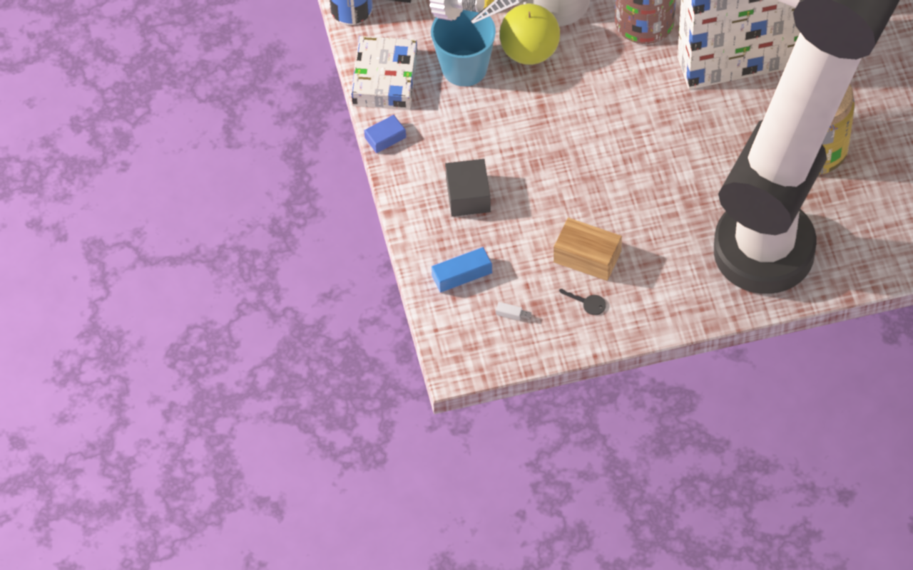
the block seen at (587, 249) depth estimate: 3.6 m
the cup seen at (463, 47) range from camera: 3.8 m
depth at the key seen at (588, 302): 3.6 m
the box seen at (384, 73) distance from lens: 3.7 m
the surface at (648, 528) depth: 4.3 m
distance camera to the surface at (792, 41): 3.7 m
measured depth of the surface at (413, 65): 3.7 m
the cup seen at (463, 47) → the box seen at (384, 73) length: 0.1 m
